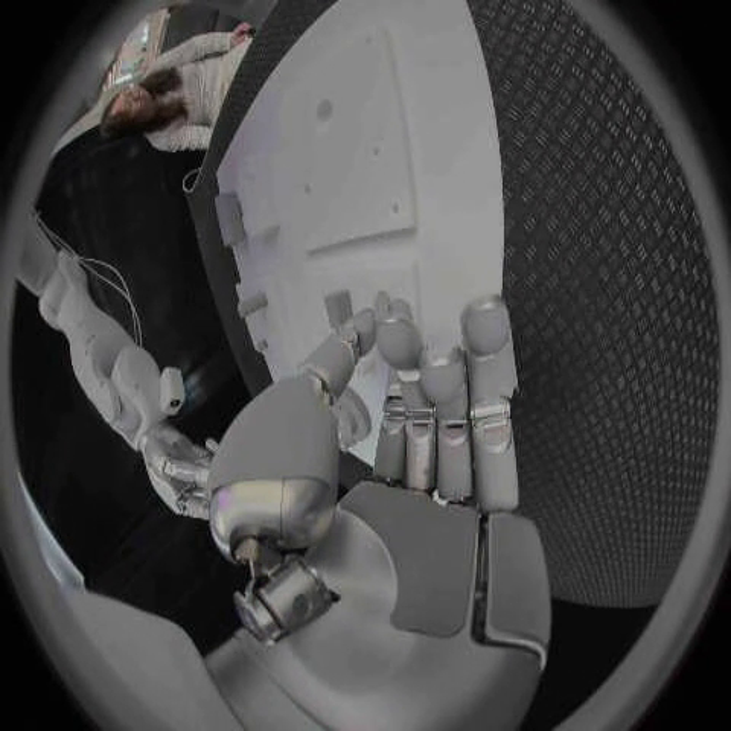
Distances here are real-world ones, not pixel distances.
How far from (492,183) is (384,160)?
6.0 cm

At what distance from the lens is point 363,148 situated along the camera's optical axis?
0.099 m

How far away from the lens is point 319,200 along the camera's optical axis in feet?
0.443

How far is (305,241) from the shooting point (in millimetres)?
160

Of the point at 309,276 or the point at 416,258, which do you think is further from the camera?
the point at 309,276

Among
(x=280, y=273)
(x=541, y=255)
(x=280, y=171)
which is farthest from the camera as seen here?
(x=280, y=273)

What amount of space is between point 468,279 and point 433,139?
66mm

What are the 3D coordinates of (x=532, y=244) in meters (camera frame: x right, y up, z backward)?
(0.084, 0.051, -0.080)

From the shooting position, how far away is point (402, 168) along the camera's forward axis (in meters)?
0.093

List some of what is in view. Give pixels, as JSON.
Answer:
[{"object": "board", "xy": [367, 108]}]

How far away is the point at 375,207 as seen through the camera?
0.112 meters

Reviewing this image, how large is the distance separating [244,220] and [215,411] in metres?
1.189

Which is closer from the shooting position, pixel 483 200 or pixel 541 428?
pixel 483 200

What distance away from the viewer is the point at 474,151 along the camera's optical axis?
0.245ft

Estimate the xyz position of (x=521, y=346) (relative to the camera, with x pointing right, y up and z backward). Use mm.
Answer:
(92, 10, -104)

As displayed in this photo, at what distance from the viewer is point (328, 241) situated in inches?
5.73

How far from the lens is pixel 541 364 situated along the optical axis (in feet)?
0.325

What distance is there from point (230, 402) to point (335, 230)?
1289 millimetres
